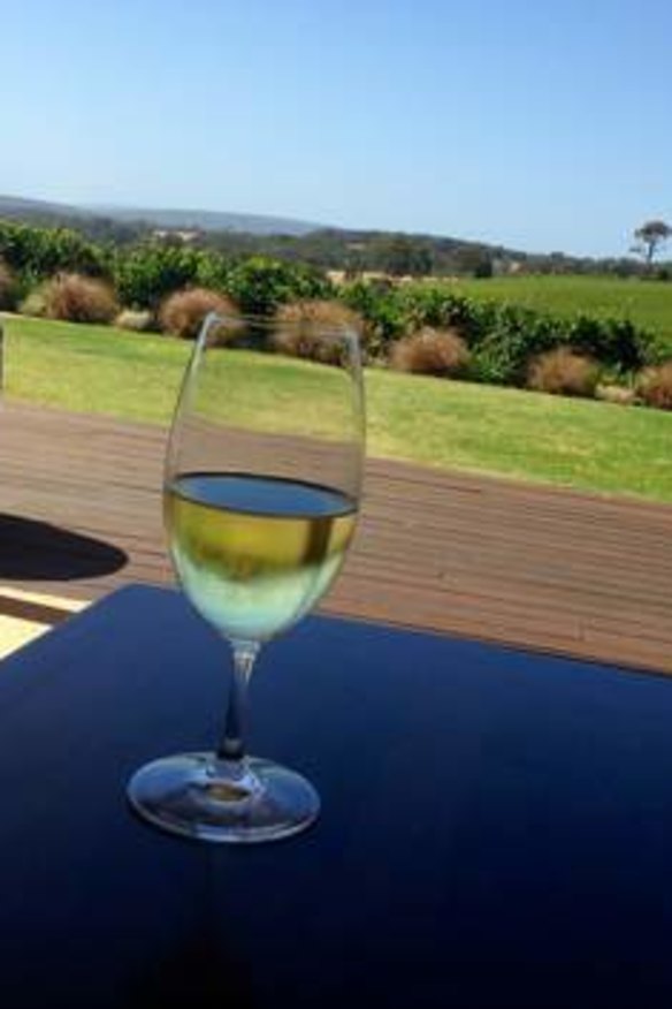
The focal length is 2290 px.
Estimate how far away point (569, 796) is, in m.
1.020
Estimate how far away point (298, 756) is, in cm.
102.4
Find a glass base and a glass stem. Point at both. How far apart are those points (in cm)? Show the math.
Glass base: at (222, 797), depth ≈ 95.2 cm
Glass stem: at (238, 703), depth ≈ 94.4 cm
Gap across the image ≈ 4.1 cm
Depth gap = 95.2 - 94.4 = 0.8 cm
Straight-line distance = sqrt(gap across the image^2 + depth gap^2) = sqrt(4.1^2 + 0.8^2) = 4.2 cm
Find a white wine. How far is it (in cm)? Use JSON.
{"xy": [254, 548], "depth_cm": 89.4}
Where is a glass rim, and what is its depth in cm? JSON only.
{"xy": [281, 324], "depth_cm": 93.0}
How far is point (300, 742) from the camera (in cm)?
104.3
